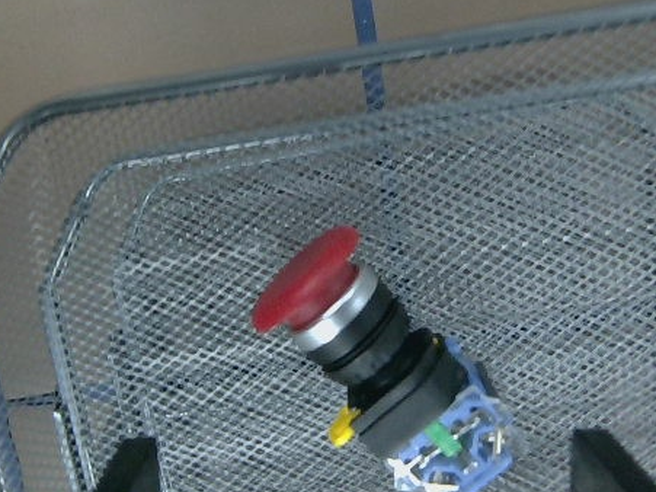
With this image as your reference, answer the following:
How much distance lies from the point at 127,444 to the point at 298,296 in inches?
3.58

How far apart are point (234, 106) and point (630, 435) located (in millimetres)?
254

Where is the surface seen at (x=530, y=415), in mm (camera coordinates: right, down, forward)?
(97, 81, 333)

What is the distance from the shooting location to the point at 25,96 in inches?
13.83

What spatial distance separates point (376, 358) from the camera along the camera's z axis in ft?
0.753

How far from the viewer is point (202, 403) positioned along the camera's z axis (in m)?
0.321

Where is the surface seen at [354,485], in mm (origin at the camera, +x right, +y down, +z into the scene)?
(12, 110, 320)

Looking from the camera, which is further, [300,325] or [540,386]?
[540,386]

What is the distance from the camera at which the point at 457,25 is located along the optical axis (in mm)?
337

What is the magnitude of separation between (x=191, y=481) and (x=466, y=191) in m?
0.190

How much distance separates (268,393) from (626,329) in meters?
0.171

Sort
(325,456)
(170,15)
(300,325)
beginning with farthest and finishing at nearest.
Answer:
(170,15)
(325,456)
(300,325)

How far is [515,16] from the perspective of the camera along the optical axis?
33.6 cm

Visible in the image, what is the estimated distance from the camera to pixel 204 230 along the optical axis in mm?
332

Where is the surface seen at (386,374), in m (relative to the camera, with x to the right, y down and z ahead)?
(0.019, 0.043, 0.231)

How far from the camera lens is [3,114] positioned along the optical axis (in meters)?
0.353

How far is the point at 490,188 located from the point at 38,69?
24.1cm

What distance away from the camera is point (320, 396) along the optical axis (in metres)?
0.316

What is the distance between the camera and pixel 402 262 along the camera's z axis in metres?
0.329

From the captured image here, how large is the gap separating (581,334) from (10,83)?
31.6cm

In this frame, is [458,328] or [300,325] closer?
[300,325]

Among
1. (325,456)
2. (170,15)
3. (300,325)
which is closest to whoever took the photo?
(300,325)
